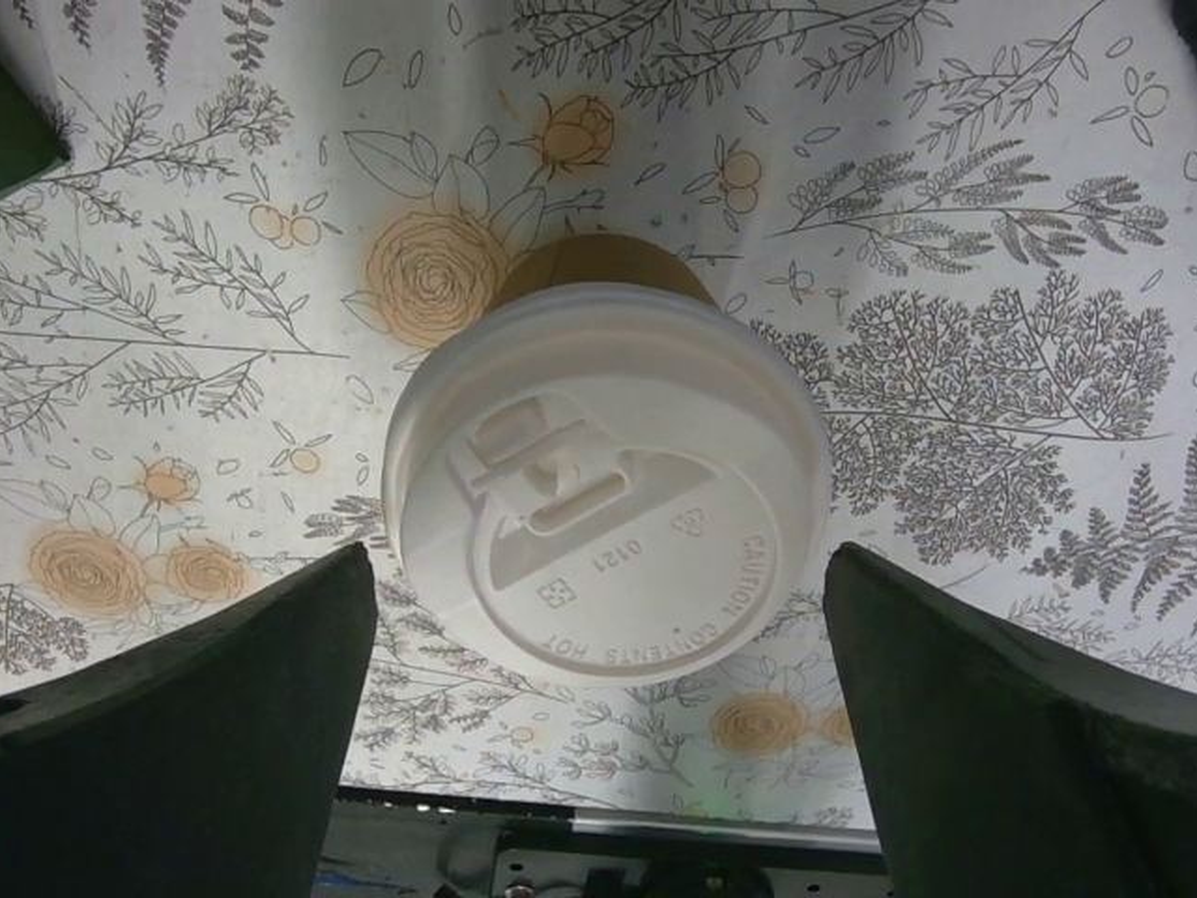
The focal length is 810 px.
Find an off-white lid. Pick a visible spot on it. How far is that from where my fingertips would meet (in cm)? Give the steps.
Where the fingertips would meet: pixel (598, 558), depth ≈ 14.9 cm
Off-white lid: pixel (608, 457), depth ≈ 14.4 cm
Ahead = object depth − fingertip depth = 14.4 − 14.9 = -0.5 cm
Right of the fingertips ≈ 0.2 cm
Down from the fingertips ≈ -1.8 cm
Total distance = √(ahead² + right² + down²) = √((-0.5)² + 0.2² + (-1.8)²) = 1.9 cm
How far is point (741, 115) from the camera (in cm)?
20.7
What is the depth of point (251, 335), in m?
0.237
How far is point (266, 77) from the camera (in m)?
0.201
